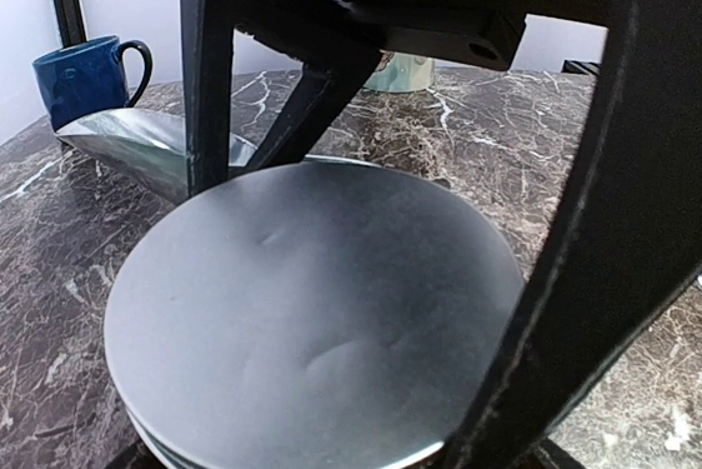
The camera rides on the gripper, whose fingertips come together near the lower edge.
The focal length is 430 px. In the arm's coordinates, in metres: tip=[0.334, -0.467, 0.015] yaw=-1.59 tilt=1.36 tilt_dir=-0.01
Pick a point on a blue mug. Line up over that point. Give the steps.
Blue mug: pixel (80, 76)
Where the gripper would land: (340, 453)
Offset right in the image ≈ -0.222 m
Offset up in the image ≈ 0.295 m
Image right, in the arm's axes = (cos(yaw), sin(yaw)) = (cos(-1.59), sin(-1.59)) = (-0.019, -1.000)
Image up, in the arm's axes = (-sin(yaw), cos(yaw)) = (1.000, -0.019)
Move = offset right × image right + offset up × image up = -0.222 × (-0.019, -1.000) + 0.295 × (1.000, -0.019) = (0.299, 0.216) m
Goal = tip + move = (0.334, -0.467) + (0.299, 0.216) = (0.633, -0.251) m
Distance to move = √(0.299² + 0.216²) = 0.369 m
Lined up to begin with (within 0.02 m)? 0.369 ≥ 0.02, so no
